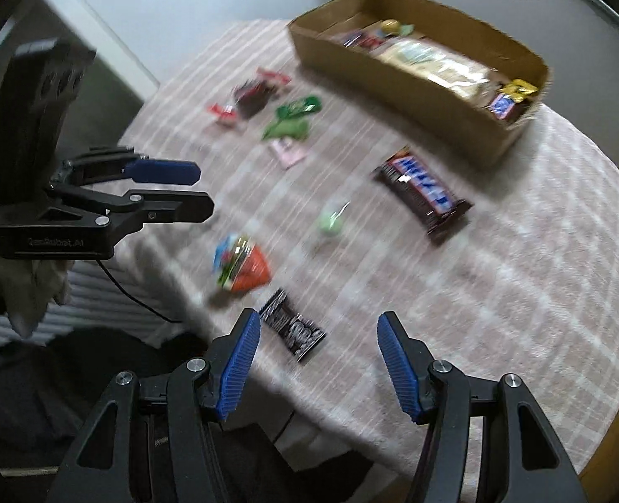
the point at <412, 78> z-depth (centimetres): 15.0
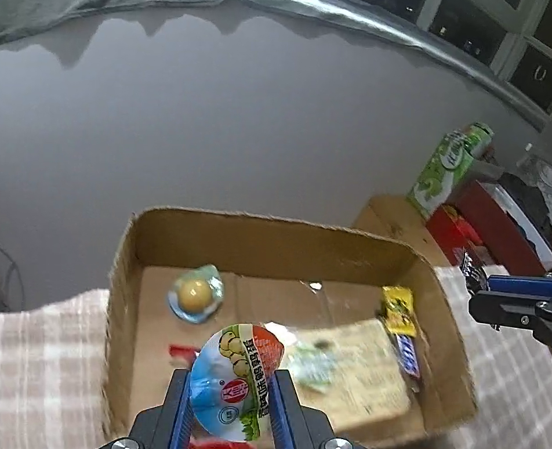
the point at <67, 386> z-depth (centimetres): 19.0
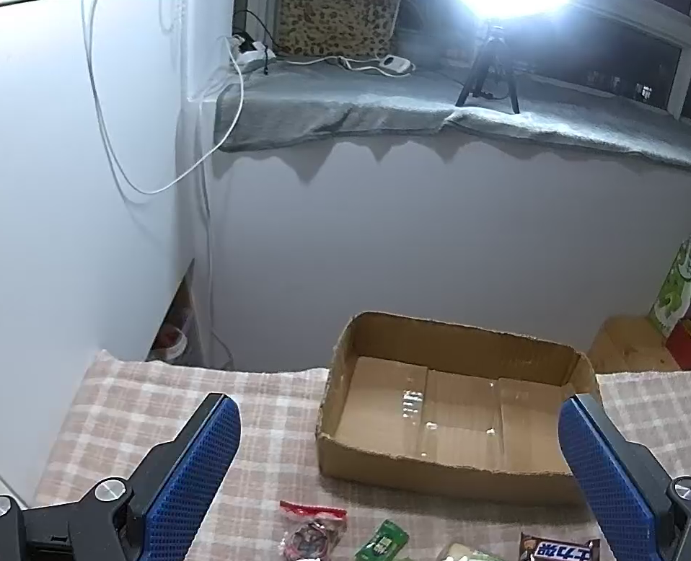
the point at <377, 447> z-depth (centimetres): 38.7
